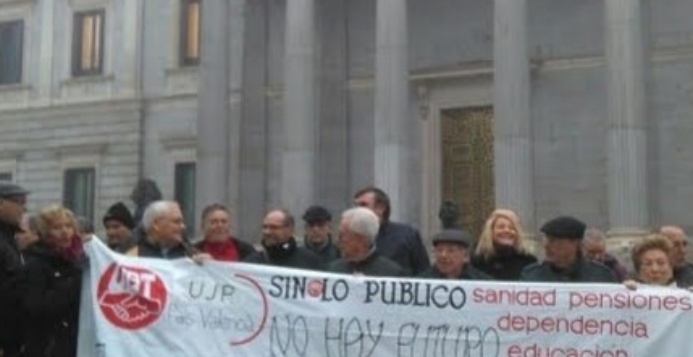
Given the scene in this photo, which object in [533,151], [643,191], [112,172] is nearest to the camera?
[643,191]

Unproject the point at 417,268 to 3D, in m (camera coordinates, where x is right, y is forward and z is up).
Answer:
(0.62, 9.14, -0.79)

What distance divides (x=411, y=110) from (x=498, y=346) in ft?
70.0

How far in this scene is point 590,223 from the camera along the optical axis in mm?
25404

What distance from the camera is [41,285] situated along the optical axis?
7099 millimetres

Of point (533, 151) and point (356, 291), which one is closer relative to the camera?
point (356, 291)

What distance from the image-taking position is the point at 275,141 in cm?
2903

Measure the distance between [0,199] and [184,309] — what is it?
5.95ft

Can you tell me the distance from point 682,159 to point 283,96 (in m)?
10.3

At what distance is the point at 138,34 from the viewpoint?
3308cm

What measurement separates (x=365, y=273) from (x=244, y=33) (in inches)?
891

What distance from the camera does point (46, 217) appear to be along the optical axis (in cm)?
710

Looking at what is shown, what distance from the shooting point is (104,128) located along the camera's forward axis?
1312 inches

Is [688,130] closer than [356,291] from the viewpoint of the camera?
No

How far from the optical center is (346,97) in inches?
1134

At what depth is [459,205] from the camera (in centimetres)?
2698

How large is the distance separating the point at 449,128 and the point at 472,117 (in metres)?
0.70

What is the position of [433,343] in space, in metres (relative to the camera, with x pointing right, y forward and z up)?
(0.57, 6.80, -1.07)

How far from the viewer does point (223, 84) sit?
2750cm

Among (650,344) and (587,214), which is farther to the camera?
(587,214)

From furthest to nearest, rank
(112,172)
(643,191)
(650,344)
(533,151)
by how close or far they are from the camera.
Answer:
(112,172) → (533,151) → (643,191) → (650,344)

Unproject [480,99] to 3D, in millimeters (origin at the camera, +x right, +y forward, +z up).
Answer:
(3464, 26979, 2045)

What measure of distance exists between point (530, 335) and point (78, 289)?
3.06 meters
